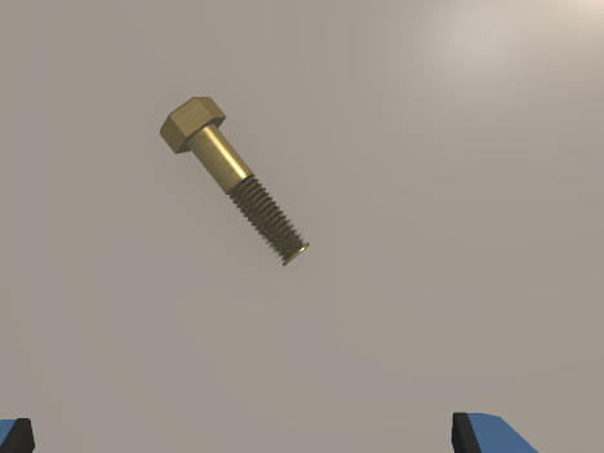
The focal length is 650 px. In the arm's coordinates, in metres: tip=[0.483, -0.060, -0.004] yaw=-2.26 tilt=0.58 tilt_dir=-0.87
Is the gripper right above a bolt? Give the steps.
Bolt: pixel (230, 172)
Where the gripper would land: (236, 371)
Gap right in the image ≈ -0.003 m
Gap up in the image ≈ 0.052 m
Image right, in the arm's axes = (cos(yaw), sin(yaw)) = (cos(-2.26), sin(-2.26)) = (-0.636, -0.772)
Image up, in the arm's axes = (-sin(yaw), cos(yaw)) = (0.772, -0.636)
Move = gap right × image right + gap up × image up = -0.003 × (-0.636, -0.772) + 0.052 × (0.772, -0.636) = (0.042, -0.031) m
Goal = tip + move = (0.483, -0.060) + (0.042, -0.031) = (0.525, -0.091) m
Length of the move = √(0.042² + (-0.031)²) = 0.052 m
Lined up (within 0.02 m)? 0.052 ≥ 0.02, so no
